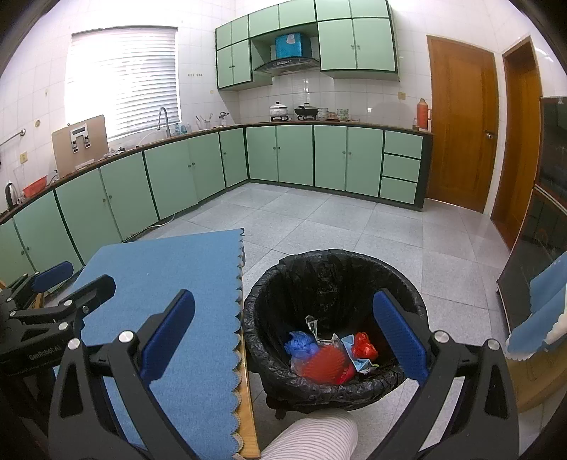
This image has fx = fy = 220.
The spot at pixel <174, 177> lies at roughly 181.8 cm from the camera.
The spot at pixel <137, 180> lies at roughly 149.2 cm from the camera.
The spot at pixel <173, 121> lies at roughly 207.6 cm from the camera.
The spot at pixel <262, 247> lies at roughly 146.3 cm from the camera.
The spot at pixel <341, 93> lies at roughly 210.6 cm from the camera.
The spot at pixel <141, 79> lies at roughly 152.3 cm from the camera.
